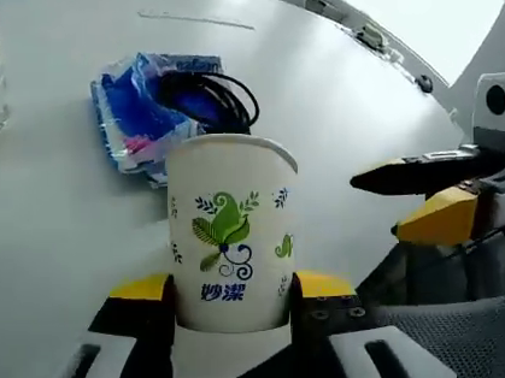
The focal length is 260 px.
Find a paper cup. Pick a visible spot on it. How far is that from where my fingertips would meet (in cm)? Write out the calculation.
Where the fingertips would meet: at (227, 262), depth ~ 12.4 cm
Paper cup: at (232, 220), depth ~ 9.5 cm
Forward = object depth - fingertip depth = 9.5 - 12.4 = -2.9 cm
Right of the fingertips ~ 0.2 cm
Down from the fingertips ~ -2.9 cm
Total distance = sqrt(forward**2 + right**2 + down**2) = sqrt((-2.9)**2 + 0.2**2 + (-2.9)**2) = 4.1 cm
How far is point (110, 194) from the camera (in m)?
0.186
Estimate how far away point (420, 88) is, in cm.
124.5
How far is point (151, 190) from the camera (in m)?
0.202
